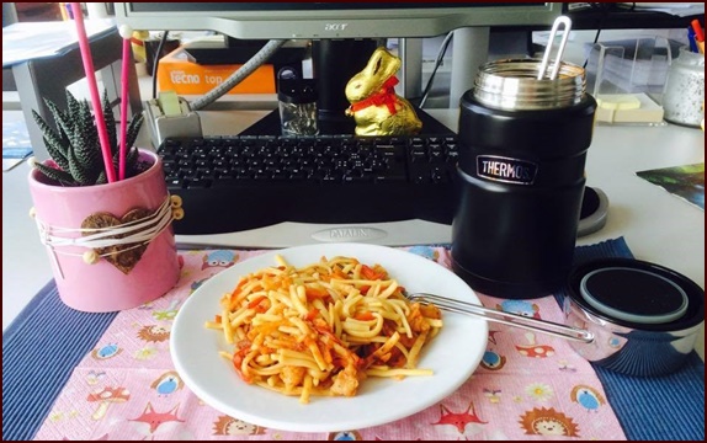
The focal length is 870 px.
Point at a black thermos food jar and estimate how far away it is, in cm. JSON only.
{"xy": [521, 177], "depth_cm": 59.7}
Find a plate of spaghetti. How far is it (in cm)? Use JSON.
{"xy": [325, 337], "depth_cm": 55.8}
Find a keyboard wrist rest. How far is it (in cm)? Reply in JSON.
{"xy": [324, 234], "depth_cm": 72.9}
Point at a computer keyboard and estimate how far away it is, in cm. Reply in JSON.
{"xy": [308, 181], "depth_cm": 74.7}
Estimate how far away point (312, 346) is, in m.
0.551
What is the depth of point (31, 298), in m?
0.655
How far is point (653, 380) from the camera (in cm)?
55.8
